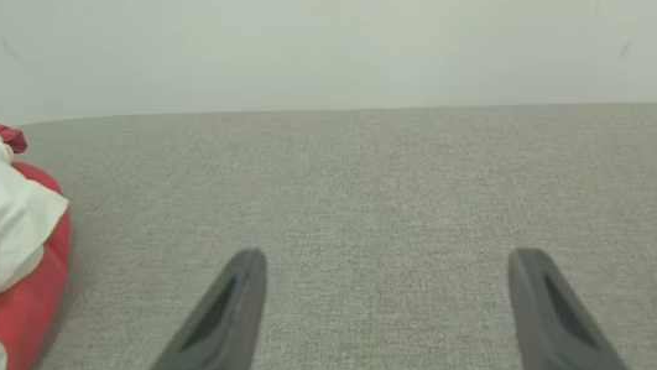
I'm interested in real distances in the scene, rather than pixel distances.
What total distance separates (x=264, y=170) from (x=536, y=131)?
0.180 meters

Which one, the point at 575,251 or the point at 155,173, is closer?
the point at 575,251

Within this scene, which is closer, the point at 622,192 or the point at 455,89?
the point at 622,192

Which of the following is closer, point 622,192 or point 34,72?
point 622,192

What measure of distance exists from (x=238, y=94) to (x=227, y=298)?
55.2cm

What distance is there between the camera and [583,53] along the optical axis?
1.938 ft

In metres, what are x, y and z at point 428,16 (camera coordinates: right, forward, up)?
(0.096, 0.586, 0.159)

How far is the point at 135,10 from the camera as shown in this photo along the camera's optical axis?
0.599m

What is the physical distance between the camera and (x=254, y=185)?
1.152 ft

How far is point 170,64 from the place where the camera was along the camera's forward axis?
0.621 metres

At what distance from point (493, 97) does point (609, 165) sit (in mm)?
286

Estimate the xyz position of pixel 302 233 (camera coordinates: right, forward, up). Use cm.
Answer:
(-1.3, 30.1, -2.5)

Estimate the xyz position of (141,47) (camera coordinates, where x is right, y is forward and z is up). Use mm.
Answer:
(-180, 614, 131)

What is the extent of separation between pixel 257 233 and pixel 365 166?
8.8 centimetres

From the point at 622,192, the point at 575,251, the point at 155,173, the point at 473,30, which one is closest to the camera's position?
the point at 575,251

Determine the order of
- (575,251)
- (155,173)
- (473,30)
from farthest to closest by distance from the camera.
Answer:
(473,30)
(155,173)
(575,251)

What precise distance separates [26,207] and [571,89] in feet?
1.723

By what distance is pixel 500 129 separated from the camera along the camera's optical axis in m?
0.401

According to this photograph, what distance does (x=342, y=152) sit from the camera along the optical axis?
0.381m

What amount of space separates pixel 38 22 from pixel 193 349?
2.010ft

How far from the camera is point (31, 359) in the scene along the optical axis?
23.7cm

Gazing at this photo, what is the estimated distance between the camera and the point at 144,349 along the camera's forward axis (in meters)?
0.243

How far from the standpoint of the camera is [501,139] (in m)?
0.385
